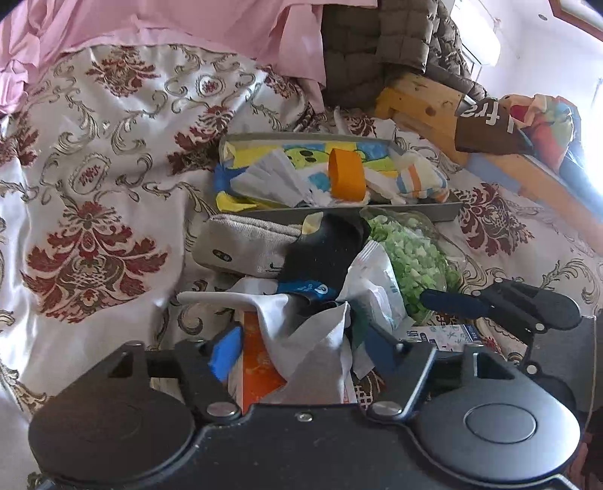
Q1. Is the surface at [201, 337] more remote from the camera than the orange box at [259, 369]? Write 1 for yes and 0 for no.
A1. 1

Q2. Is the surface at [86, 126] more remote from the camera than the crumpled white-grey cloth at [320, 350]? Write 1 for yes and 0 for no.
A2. 1

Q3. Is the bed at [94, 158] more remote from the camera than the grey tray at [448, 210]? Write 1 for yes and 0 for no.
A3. 0

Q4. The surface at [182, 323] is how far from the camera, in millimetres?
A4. 198 millimetres

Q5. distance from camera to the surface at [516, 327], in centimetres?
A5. 15.3 centimetres

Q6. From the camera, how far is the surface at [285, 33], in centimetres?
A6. 56.6 centimetres

